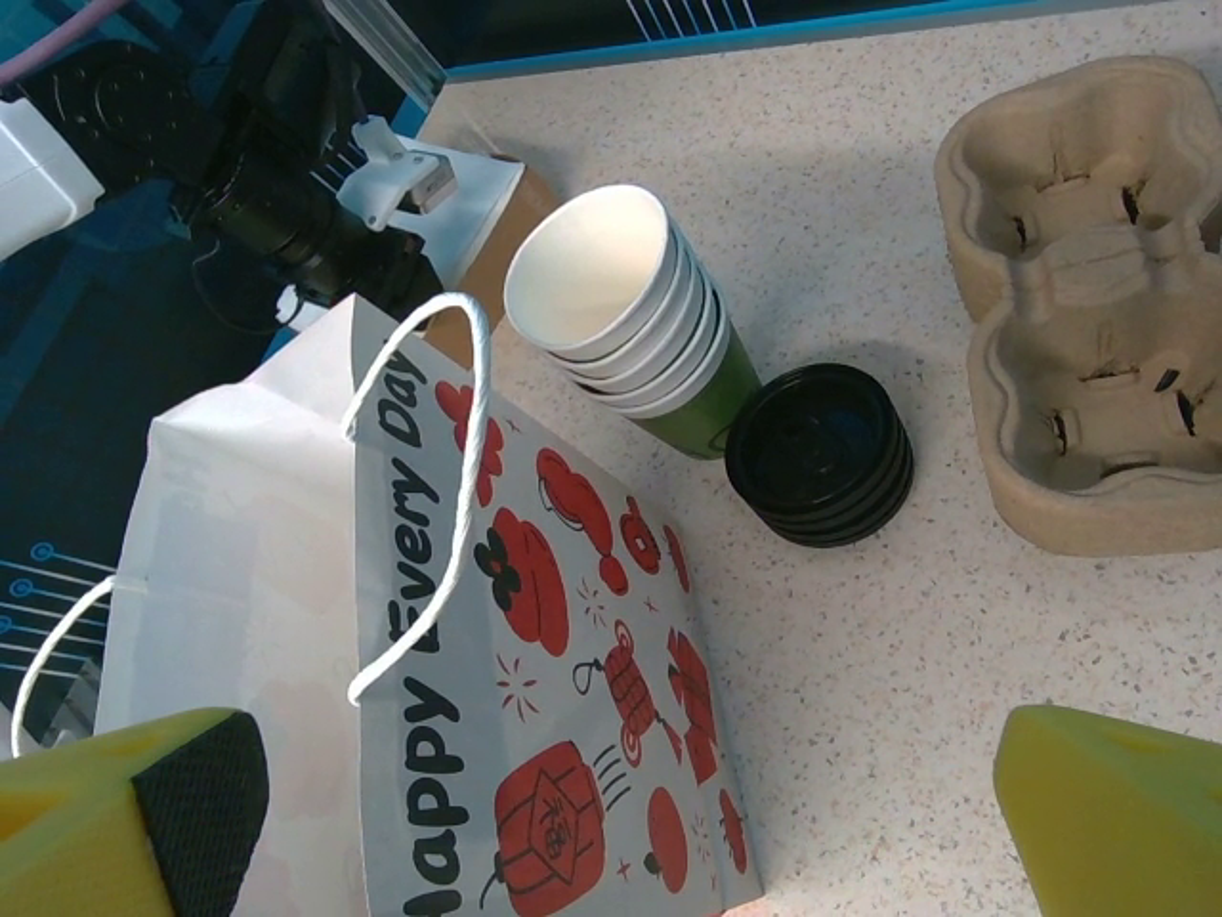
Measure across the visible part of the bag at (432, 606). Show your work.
True size ≈ 27.0 cm
Edge pixels: (109, 606), (694, 606)
Size in the image = 694 − 109 = 585 px
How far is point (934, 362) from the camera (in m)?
0.424
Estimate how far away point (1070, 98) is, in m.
0.336
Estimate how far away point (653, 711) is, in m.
0.320
